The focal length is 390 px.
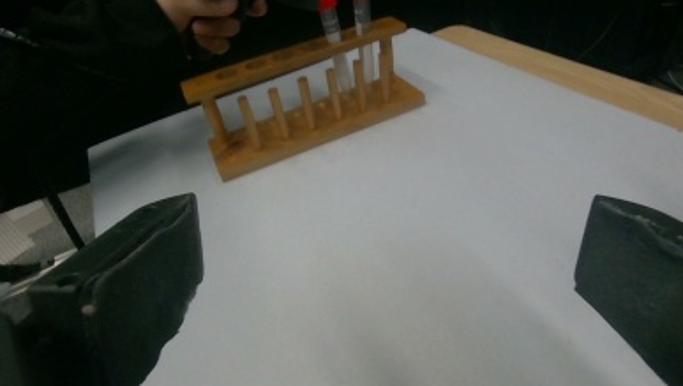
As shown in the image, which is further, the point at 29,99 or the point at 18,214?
the point at 18,214

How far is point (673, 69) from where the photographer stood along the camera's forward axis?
147.7 centimetres

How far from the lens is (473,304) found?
0.250 metres

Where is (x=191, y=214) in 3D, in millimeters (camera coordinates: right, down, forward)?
(-32, 5, 84)

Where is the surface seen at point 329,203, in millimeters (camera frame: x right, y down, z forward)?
(-11, 9, 343)

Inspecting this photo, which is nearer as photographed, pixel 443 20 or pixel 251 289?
pixel 251 289

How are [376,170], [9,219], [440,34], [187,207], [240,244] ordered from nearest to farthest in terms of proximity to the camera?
1. [187,207]
2. [240,244]
3. [376,170]
4. [440,34]
5. [9,219]

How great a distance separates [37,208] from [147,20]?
1426mm

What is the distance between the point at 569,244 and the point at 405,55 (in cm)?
37.0

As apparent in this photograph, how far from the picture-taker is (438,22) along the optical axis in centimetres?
148.5

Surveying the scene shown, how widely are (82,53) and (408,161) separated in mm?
312

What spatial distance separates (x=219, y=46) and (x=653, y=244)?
398 mm

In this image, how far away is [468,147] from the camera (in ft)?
1.222

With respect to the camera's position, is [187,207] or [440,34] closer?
[187,207]

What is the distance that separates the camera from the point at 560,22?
133.0cm

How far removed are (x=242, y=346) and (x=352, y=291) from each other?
8.0cm

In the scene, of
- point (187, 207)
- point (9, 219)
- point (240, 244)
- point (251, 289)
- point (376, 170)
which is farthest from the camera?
point (9, 219)

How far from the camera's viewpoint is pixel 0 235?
131.0cm

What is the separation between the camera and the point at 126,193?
395mm

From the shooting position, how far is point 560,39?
1.362 meters

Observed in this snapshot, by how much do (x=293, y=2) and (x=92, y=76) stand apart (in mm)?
198

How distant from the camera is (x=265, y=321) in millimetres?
263

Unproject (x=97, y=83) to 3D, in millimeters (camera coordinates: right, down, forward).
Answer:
(-230, -103, 363)
